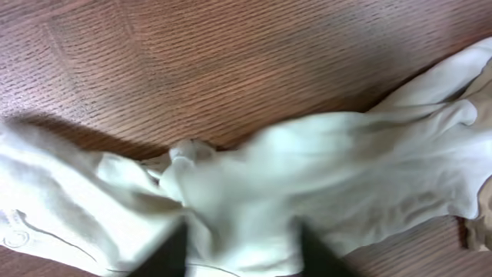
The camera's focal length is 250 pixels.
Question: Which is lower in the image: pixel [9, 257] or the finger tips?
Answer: pixel [9, 257]

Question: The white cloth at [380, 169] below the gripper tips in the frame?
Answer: no

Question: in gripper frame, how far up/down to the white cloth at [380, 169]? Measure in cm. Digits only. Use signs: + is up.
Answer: -2.6

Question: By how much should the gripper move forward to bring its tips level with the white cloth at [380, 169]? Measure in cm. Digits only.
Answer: 8.0

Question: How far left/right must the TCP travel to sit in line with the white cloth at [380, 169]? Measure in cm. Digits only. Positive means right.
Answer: +9.7

